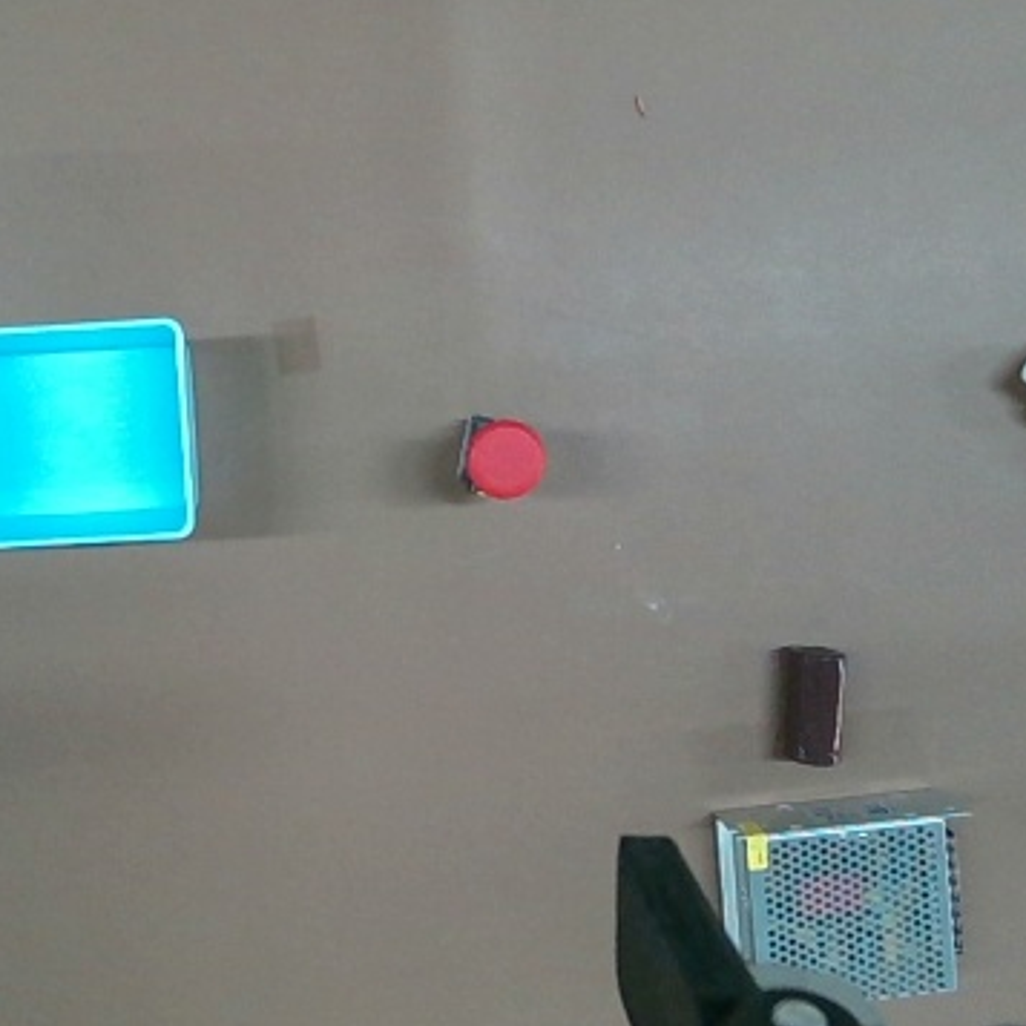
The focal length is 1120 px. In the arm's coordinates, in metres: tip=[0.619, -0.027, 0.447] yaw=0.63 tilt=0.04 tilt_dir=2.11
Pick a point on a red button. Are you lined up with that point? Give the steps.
Red button: pixel (507, 461)
Spot straight below the gripper: (345, 518)
Error right in the image ~ 0.081 m
Error up in the image ~ 0.035 m
Image right, in the arm's axes = (cos(yaw), sin(yaw)) = (cos(0.63), sin(0.63)) = (0.808, 0.589)
Image up, in the arm's axes = (-sin(yaw), cos(yaw)) = (-0.589, 0.808)
Move = error right * image right + error up * image up = 0.081 * (0.808, 0.589) + 0.035 * (-0.589, 0.808) = (0.045, 0.076) m
Goal = tip + move = (0.619, -0.027) + (0.045, 0.076) = (0.664, 0.049) m
Distance to move = sqrt(0.045**2 + 0.076**2) = 0.088 m
Lined up (within 0.02 m)? 0.088 >= 0.02, so no
